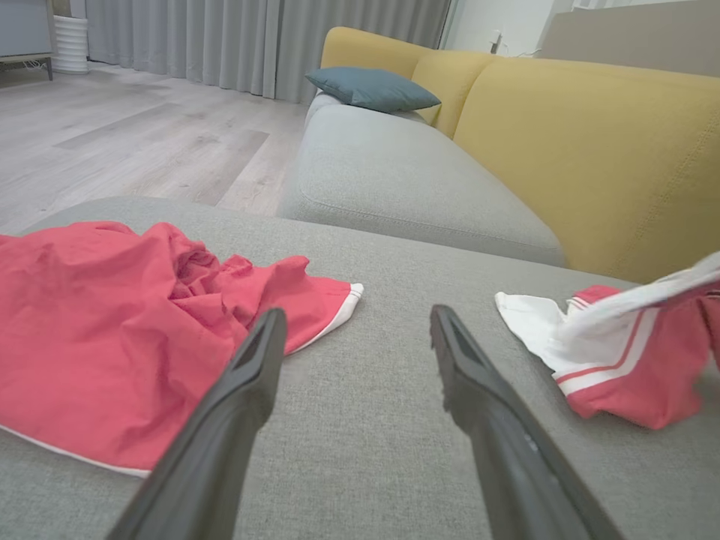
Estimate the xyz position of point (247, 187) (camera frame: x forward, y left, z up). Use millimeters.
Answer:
(1479, 449, 329)

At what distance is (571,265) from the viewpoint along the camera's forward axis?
75.5cm

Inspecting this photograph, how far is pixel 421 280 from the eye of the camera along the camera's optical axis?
14.63 inches

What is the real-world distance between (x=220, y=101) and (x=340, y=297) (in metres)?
3.042

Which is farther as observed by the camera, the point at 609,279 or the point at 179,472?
the point at 609,279

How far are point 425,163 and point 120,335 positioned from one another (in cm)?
77.6

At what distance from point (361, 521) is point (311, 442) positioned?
47 mm

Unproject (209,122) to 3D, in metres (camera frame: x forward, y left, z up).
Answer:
(2.219, 0.904, 0.887)

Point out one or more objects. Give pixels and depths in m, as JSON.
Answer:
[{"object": "shorts", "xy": [63, 329], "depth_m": 0.204}, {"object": "blue pillow", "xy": [370, 88], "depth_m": 1.592}]

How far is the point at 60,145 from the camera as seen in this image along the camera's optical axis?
1.432 m

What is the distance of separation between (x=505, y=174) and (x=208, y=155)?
130.2 centimetres

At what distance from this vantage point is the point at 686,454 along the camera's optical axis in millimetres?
245

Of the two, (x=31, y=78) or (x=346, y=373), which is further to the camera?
(x=31, y=78)

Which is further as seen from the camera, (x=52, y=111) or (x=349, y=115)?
(x=52, y=111)

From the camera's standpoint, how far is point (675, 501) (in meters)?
0.213

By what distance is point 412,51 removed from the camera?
2.580 meters

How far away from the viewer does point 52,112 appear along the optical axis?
1.761 m

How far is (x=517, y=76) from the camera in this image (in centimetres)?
115.6
